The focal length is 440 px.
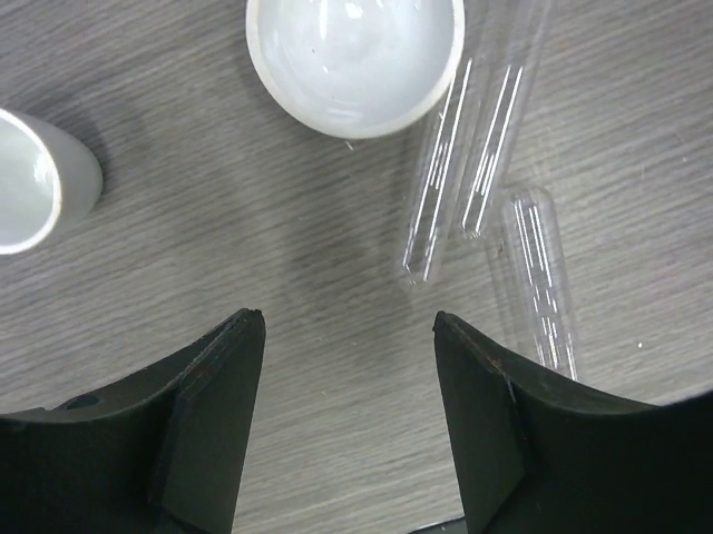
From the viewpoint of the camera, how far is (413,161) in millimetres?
162

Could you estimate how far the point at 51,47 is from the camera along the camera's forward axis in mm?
154

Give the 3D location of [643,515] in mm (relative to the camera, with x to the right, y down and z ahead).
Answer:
(33, 28, 50)

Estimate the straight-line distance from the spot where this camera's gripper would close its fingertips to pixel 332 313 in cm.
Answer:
2.9

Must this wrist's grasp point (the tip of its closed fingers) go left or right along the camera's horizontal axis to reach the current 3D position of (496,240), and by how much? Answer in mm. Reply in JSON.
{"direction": "right", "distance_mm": 57}

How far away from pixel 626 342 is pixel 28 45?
0.25m

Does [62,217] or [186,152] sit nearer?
[62,217]

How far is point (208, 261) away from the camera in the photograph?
0.17 metres

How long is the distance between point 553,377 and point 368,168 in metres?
0.10

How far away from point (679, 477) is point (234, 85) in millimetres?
162

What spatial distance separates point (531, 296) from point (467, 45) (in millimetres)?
97

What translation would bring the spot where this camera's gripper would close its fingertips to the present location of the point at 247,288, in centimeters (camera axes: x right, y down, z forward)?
(-4.1, -1.0, 2.6)

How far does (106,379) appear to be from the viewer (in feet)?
0.61

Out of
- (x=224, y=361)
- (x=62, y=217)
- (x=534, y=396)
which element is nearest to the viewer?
(x=534, y=396)

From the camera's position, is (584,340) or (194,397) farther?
(584,340)

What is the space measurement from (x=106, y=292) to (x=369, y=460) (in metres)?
0.13

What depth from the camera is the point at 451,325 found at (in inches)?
5.06

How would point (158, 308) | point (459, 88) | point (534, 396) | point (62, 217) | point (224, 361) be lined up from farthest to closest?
point (158, 308) → point (459, 88) → point (62, 217) → point (224, 361) → point (534, 396)

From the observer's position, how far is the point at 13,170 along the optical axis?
0.15 meters

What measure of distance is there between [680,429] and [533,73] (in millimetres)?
143

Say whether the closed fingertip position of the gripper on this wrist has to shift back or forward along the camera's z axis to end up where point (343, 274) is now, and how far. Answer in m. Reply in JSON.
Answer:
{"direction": "forward", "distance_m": 0.024}

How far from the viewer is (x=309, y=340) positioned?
7.11 inches

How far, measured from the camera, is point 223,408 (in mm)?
105

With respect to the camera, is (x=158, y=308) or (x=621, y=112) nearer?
(x=621, y=112)

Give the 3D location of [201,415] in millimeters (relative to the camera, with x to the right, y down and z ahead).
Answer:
(-32, 30, 90)

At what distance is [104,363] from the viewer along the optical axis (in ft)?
0.60

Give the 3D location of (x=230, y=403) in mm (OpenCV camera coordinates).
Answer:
(-32, 34, 110)
